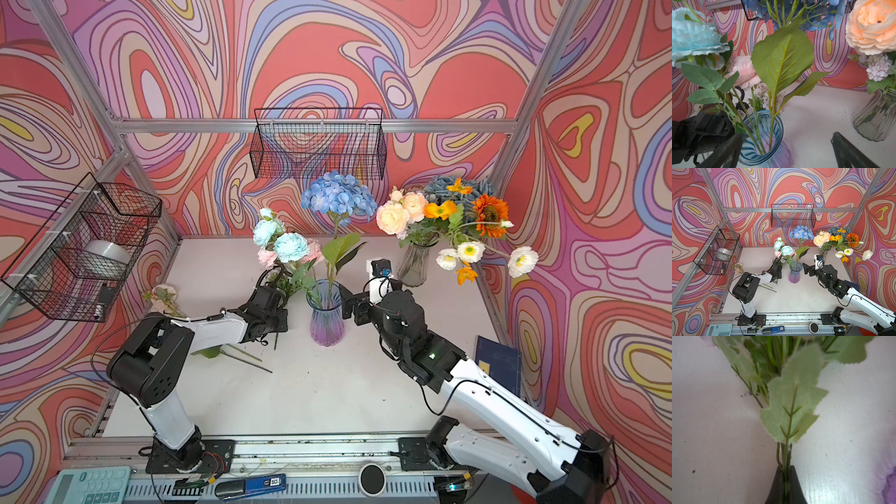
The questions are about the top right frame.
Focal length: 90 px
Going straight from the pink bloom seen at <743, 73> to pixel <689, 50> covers 7 cm.
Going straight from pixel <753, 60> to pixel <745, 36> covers 60 cm.
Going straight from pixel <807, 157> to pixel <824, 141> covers 9 cm.
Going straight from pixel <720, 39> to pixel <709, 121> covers 19 cm.
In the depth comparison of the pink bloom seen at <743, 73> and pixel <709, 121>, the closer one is the pink bloom seen at <743, 73>.
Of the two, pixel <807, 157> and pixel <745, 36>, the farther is pixel <745, 36>.
